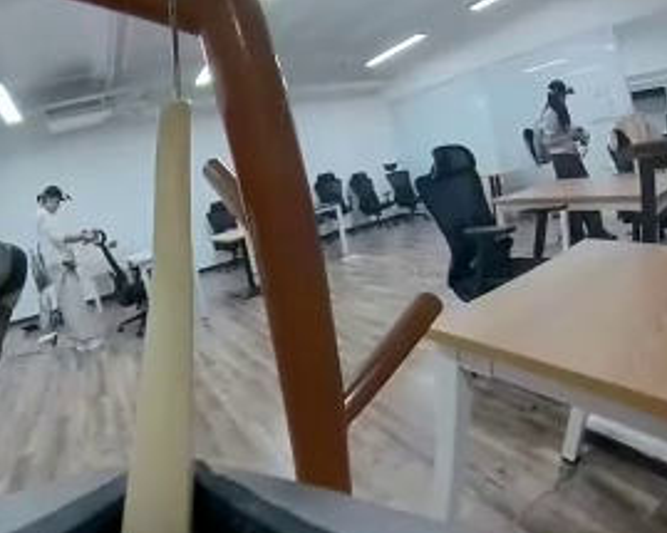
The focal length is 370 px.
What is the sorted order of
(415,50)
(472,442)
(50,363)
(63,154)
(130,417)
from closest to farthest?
(472,442)
(130,417)
(50,363)
(63,154)
(415,50)

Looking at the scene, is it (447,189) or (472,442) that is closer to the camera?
(472,442)

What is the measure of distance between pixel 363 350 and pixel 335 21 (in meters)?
4.931

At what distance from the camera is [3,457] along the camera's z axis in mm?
1323

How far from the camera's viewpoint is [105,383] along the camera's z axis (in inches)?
88.05

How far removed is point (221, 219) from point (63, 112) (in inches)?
111.40

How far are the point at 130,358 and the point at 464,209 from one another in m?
2.602

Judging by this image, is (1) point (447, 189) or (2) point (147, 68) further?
(2) point (147, 68)

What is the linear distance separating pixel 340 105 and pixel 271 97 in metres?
6.800

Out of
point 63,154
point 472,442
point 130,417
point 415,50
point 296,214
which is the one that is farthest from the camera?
point 415,50

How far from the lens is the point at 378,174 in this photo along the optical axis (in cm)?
680.4

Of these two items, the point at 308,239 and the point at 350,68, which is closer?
the point at 308,239

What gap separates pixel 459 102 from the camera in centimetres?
587.1

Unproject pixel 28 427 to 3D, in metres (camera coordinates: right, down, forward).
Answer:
(-1.756, 1.023, 1.627)

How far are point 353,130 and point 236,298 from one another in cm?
394.4

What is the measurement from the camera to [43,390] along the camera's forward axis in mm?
2138

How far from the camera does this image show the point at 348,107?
21.288ft

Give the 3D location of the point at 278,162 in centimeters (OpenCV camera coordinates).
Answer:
(-2.2, -4.5, 16.0)

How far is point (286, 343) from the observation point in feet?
0.583

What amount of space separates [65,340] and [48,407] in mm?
1696

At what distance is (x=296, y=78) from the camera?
588.6 centimetres

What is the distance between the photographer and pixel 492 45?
534.3 centimetres

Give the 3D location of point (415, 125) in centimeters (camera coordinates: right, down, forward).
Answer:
(143.1, -229.5, 639.0)
